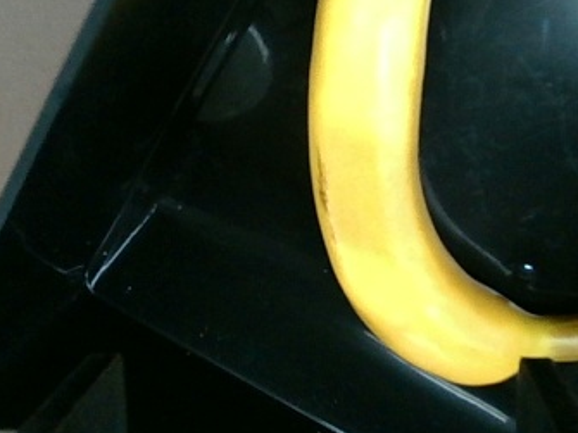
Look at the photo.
Operator: How far up or down in the gripper frame must the TCP shift to be aligned with the banana at <383, 152>?
Robot: Up 5.4 cm.
Operator: For alignment with the banana at <383, 152>, would you move the gripper left or right?
Robot: Right.
Operator: How far forward is the banana at <383, 152>, measured from the fingertips along where the gripper points?
Robot: 5.3 cm.
